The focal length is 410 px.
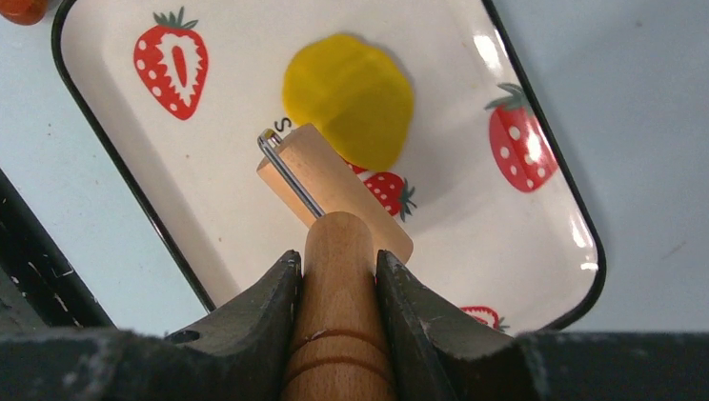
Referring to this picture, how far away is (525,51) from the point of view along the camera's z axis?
1.001 ft

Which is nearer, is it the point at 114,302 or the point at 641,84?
the point at 114,302

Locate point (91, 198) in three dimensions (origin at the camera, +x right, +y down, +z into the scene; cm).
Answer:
(-17.3, -0.1, 26.2)

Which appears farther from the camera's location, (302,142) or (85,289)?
(85,289)

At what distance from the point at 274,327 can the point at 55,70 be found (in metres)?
0.261

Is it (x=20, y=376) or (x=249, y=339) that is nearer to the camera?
(x=20, y=376)

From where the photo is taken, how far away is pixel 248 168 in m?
0.275

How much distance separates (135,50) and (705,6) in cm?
41.9

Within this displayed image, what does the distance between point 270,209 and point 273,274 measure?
16.7 centimetres

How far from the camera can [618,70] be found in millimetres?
318

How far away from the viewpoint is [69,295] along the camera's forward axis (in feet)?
0.865

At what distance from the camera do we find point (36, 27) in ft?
0.817

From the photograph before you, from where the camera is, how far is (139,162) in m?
0.262

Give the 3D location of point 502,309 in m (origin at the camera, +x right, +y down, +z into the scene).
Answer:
(0.112, 0.083, 0.312)

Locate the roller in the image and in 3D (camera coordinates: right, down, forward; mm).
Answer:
[334, 185], at (-11, -8, 214)

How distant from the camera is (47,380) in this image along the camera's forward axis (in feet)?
0.101

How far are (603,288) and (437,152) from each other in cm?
16.7

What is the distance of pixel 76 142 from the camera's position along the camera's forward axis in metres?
0.258
